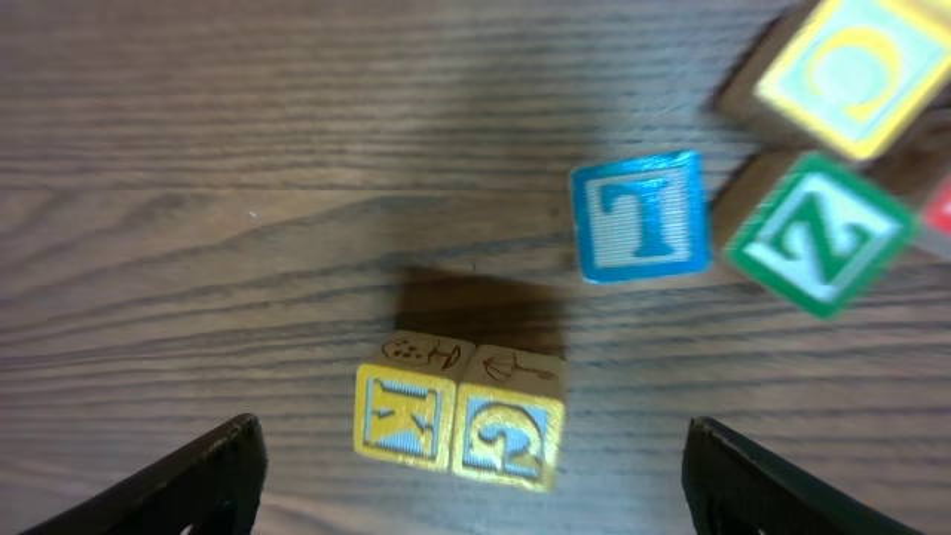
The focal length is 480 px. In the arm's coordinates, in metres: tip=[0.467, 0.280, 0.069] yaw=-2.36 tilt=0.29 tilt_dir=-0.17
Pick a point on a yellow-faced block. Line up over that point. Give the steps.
Yellow-faced block: pixel (510, 399)
Going straight down, the gripper lands at: (506, 331)
Error right in the image: about 0.004 m
Error up in the image: about -0.008 m
Image right, in the arm's axes = (cos(yaw), sin(yaw)) = (cos(-2.36), sin(-2.36)) = (-0.710, -0.704)
Image up, in the arm's axes = (-sin(yaw), cos(yaw)) = (0.704, -0.710)
Move = error right * image right + error up * image up = 0.004 * (-0.710, -0.704) + (-0.008) * (0.704, -0.710) = (-0.008, 0.003) m
Goal = tip + move = (0.467, 0.280) + (-0.008, 0.003) = (0.459, 0.283) m
Length of the move = sqrt((-0.008)^2 + 0.003^2) = 0.009 m
Lined up before the move (within 0.02 m)? 0.009 < 0.02, so yes
